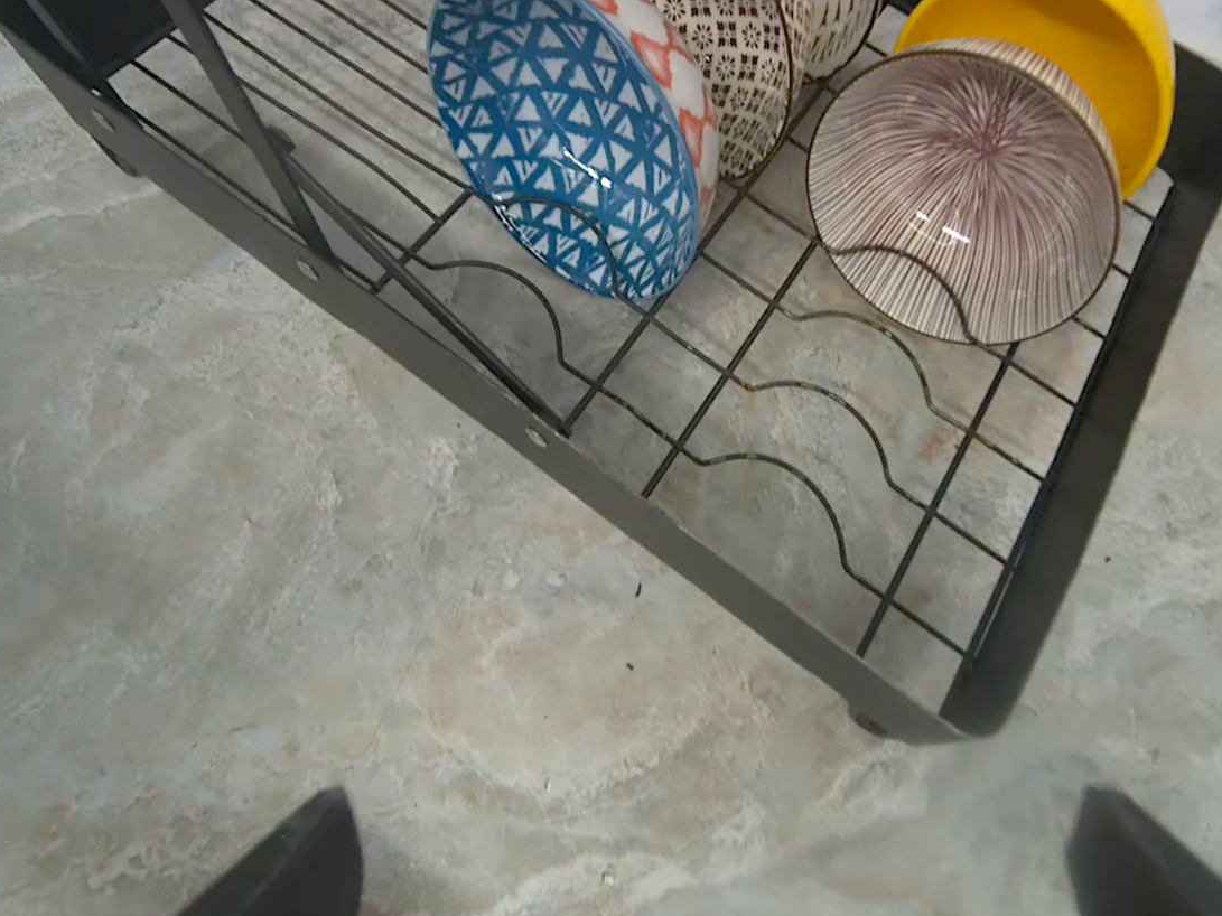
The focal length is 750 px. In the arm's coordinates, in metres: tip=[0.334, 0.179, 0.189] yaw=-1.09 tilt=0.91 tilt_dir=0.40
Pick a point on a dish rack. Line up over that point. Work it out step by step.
Dish rack: pixel (860, 474)
Spot straight below the gripper: (651, 797)
Offset right in the image: about 0.081 m
Offset up in the image: about 0.109 m
Image right, in the arm's axes = (cos(yaw), sin(yaw)) = (cos(-1.09), sin(-1.09)) = (0.462, -0.887)
Image up, in the arm's axes = (-sin(yaw), cos(yaw)) = (0.887, 0.462)
Move = offset right * image right + offset up * image up = 0.081 * (0.462, -0.887) + 0.109 * (0.887, 0.462) = (0.134, -0.021) m
New position = tip + move = (0.334, 0.179) + (0.134, -0.021) = (0.468, 0.158) m
Length of the move = sqrt(0.134^2 + (-0.021)^2) = 0.136 m
Already lined up (within 0.02 m)? 0.136 >= 0.02, so no
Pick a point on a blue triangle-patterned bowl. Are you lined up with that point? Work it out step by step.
Blue triangle-patterned bowl: pixel (554, 105)
Spot straight below the gripper: (651, 797)
Offset right in the image: about -0.048 m
Offset up in the image: about 0.236 m
Image right, in the arm's axes = (cos(yaw), sin(yaw)) = (cos(-1.09), sin(-1.09)) = (0.462, -0.887)
Image up, in the arm's axes = (-sin(yaw), cos(yaw)) = (0.887, 0.462)
Move = offset right * image right + offset up * image up = -0.048 * (0.462, -0.887) + 0.236 * (0.887, 0.462) = (0.187, 0.152) m
New position = tip + move = (0.334, 0.179) + (0.187, 0.152) = (0.521, 0.331) m
Length of the move = sqrt(0.187^2 + 0.152^2) = 0.241 m
Lined up (within 0.02 m)? 0.241 >= 0.02, so no
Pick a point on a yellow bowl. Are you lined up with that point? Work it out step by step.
Yellow bowl: pixel (1062, 2)
Spot straight below the gripper: (651, 797)
Offset right in the image: about 0.136 m
Offset up in the image: about 0.244 m
Image right, in the arm's axes = (cos(yaw), sin(yaw)) = (cos(-1.09), sin(-1.09)) = (0.462, -0.887)
Image up, in the arm's axes = (-sin(yaw), cos(yaw)) = (0.887, 0.462)
Move = offset right * image right + offset up * image up = 0.136 * (0.462, -0.887) + 0.244 * (0.887, 0.462) = (0.279, -0.008) m
New position = tip + move = (0.334, 0.179) + (0.279, -0.008) = (0.613, 0.171) m
Length of the move = sqrt(0.279^2 + (-0.008)^2) = 0.279 m
Lined up (within 0.02 m)? 0.279 >= 0.02, so no
